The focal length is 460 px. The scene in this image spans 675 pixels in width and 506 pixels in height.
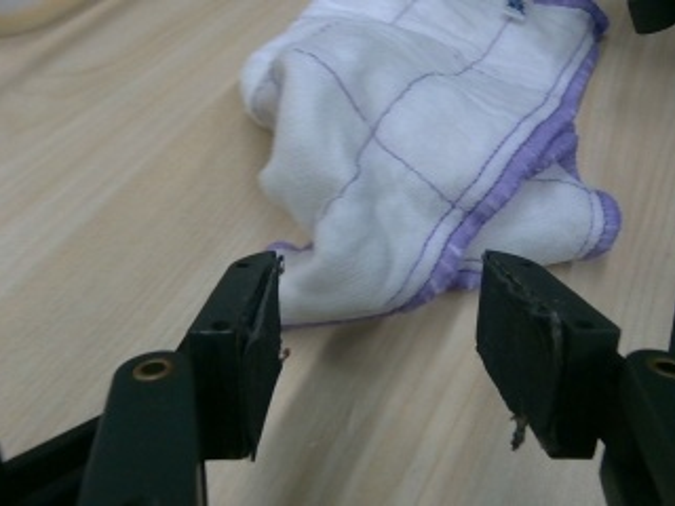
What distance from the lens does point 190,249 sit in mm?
153

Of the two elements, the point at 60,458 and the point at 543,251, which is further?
the point at 543,251

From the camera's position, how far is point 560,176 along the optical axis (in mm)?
164

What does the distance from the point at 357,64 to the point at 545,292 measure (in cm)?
10.9

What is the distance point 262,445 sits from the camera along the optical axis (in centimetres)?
12.3

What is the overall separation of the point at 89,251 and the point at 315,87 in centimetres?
9.1

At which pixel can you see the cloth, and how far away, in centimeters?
(425, 135), 15.2 centimeters

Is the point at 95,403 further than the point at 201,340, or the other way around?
the point at 95,403

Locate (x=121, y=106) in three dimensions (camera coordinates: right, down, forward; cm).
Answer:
(-8.8, -5.9, 18.6)

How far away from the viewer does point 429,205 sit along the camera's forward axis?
0.470 ft

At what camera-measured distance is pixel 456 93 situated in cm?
16.7

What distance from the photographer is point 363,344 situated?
14.0 centimetres

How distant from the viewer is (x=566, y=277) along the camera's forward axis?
0.16 metres

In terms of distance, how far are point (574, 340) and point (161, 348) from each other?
11.1 cm

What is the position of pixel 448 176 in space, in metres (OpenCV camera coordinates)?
(0.035, -0.025, 0.146)

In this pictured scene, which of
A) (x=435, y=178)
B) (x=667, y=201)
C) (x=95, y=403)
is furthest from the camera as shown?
(x=667, y=201)

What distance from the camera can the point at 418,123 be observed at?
154 mm

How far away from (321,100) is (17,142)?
0.12 metres
